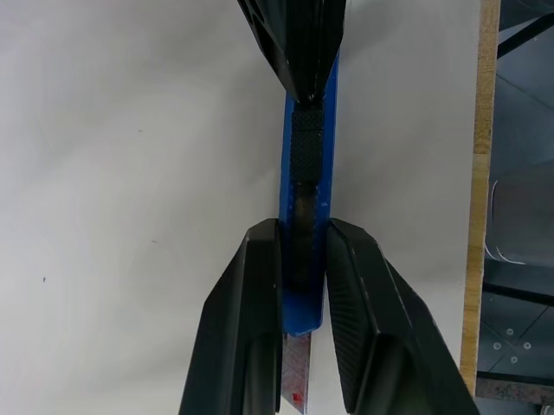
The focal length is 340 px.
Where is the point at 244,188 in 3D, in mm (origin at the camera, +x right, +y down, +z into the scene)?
(-11, -7, 114)

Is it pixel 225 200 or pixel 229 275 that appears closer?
pixel 229 275

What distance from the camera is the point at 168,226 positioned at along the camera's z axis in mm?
120

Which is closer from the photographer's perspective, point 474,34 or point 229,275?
point 229,275

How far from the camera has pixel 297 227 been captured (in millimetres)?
90

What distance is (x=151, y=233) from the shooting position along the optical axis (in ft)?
0.396

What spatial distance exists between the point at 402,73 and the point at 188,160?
81 mm

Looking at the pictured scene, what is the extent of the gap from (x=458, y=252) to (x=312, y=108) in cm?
6.7

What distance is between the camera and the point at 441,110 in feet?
0.382

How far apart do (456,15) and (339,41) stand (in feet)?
0.210

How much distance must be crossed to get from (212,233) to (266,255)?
4.8 cm

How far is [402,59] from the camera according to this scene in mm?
119

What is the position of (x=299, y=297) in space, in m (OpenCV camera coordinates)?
(0.006, 0.025, 0.095)

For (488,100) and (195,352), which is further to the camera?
(488,100)

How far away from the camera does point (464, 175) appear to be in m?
0.111

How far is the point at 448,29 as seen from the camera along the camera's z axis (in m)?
0.118

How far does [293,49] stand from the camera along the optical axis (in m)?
0.079

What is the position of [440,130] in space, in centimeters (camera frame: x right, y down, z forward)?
(5.6, -2.7, 11.6)

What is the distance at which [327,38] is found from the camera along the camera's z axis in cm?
8.1

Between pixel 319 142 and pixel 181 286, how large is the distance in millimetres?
69

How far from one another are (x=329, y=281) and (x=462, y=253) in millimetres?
50
